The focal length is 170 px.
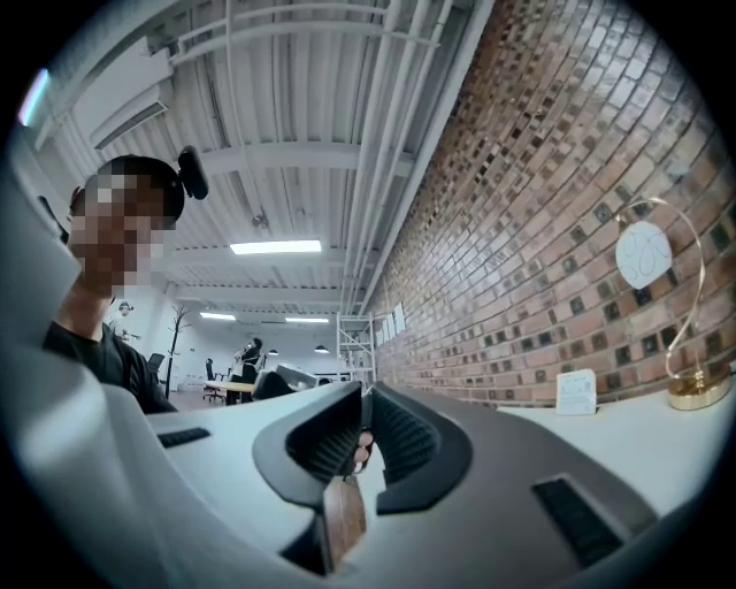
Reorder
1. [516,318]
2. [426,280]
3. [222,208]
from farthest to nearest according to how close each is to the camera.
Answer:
[222,208], [426,280], [516,318]

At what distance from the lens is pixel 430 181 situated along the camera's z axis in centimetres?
117.0

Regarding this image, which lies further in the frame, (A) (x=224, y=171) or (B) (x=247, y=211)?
(B) (x=247, y=211)

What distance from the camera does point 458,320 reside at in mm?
915

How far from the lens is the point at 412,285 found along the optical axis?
1549 mm

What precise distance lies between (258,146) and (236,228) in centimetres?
142.1

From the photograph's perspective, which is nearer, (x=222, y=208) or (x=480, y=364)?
(x=480, y=364)

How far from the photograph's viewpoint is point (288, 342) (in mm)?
4597

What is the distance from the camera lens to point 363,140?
1.139 metres

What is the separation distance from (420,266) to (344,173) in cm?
140.7

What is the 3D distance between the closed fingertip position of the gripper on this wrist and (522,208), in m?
0.814

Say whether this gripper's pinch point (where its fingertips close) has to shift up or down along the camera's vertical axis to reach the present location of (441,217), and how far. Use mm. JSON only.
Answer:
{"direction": "up", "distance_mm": 563}

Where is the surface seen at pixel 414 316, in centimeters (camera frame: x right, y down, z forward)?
(40.4, 21.0, 147.8)

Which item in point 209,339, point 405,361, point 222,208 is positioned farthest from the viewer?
point 209,339

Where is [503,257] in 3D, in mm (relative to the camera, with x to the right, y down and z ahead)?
(570, -151, 620)

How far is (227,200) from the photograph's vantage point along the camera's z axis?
179.3 cm

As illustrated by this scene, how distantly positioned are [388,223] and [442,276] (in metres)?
1.666

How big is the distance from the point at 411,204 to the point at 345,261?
1425 mm

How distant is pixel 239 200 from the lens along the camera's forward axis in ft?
6.062

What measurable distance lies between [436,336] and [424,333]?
0.167m

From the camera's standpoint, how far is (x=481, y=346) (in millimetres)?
733

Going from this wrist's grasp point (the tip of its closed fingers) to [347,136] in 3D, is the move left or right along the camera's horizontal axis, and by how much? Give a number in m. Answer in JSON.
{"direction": "left", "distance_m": 0.197}

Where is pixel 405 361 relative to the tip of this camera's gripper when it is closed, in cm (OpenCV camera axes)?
(37.6, 63.2, 153.2)

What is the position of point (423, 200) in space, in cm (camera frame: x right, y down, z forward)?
(46.0, -76.3, 130.7)

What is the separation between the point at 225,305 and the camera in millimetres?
4285

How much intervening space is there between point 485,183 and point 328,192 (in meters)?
1.847

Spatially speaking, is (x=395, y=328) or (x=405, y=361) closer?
(x=405, y=361)
